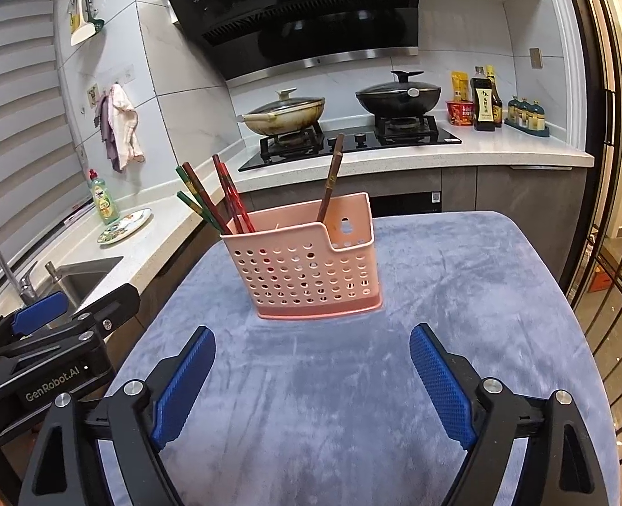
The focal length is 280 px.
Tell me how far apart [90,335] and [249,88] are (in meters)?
1.387

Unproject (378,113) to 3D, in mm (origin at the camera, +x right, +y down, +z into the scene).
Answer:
(240, -498, 891)

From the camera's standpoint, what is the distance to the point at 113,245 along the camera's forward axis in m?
0.642

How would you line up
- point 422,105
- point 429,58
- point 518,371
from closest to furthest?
point 518,371 < point 422,105 < point 429,58

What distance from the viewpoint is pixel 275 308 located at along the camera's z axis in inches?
15.44

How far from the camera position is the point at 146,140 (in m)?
0.783

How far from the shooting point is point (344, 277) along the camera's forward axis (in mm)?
344

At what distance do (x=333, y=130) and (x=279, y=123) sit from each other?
38.5 centimetres

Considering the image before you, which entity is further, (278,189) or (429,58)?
(429,58)

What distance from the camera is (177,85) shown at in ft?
2.595

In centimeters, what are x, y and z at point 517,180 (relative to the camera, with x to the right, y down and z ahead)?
(65.7, -23.2, 68.9)

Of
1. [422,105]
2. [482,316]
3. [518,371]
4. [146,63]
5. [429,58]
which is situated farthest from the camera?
[429,58]

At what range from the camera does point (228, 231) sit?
0.341 m

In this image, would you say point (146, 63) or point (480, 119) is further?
point (480, 119)

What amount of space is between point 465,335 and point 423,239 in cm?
22.3

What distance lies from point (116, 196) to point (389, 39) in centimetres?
130.2

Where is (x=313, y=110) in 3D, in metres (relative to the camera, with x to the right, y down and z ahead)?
(0.010, -0.502, 0.901)

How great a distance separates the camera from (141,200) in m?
0.909

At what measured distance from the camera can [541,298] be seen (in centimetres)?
29.1

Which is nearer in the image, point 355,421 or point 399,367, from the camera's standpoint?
point 355,421

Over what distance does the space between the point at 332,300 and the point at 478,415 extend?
30.6cm

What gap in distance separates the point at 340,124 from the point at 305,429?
1.252 m

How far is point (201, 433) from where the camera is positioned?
0.260 meters
